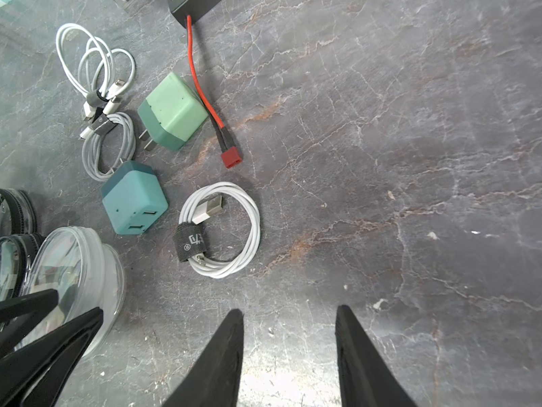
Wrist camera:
What left/right and up/down correction puts the green adapter @ (173, 113) dead ahead of the jaws? Reply in plain English.
=> In the plane perpendicular to the gripper's axis, the tool must move to align with the green adapter @ (173, 113) by 9.0 cm to the left and 6.3 cm up.
The teal adapter @ (134, 202), left or right of the fingertips, and how much? Reply in plain English.
=> The sideways correction needed to align the end effector with the teal adapter @ (134, 202) is 12.1 cm to the left.
Forward distance along the approach axis, fingertips to the teal adapter @ (134, 202)? Reply in plain English.
=> For the fingertips to be even with the teal adapter @ (134, 202), the arm must advance 9.6 cm.
